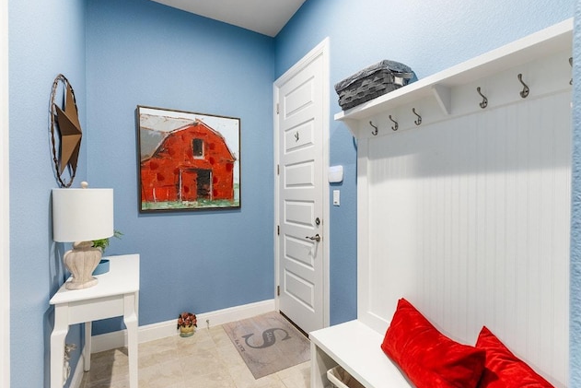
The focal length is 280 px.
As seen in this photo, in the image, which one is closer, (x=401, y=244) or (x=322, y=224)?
(x=401, y=244)

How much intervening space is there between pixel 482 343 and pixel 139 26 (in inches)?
117

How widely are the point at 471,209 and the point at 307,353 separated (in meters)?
1.60

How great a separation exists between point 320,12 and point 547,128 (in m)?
1.76

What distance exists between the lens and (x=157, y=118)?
232 centimetres

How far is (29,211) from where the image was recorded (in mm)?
1061

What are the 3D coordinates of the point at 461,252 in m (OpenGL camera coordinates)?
(0.72, -0.25, -1.20)

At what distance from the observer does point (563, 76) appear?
879mm

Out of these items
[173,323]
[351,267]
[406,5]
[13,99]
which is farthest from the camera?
[173,323]

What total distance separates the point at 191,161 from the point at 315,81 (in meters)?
1.24

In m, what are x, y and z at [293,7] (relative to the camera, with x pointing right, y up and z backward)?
(0.02, 1.58, -2.39)

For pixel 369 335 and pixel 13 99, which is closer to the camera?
pixel 13 99

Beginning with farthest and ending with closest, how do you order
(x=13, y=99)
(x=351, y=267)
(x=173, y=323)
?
1. (x=173, y=323)
2. (x=351, y=267)
3. (x=13, y=99)

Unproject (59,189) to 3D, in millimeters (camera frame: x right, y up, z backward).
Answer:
(-1055, 21, -1286)

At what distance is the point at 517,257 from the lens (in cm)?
101

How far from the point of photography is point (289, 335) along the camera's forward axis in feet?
7.77

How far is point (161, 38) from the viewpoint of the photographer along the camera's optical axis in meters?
2.35

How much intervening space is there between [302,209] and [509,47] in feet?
5.65

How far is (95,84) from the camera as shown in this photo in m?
2.14

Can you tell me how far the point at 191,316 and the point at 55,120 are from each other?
5.82 ft

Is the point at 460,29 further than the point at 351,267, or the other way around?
the point at 351,267

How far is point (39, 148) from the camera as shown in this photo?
1178mm

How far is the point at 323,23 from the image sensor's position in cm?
209
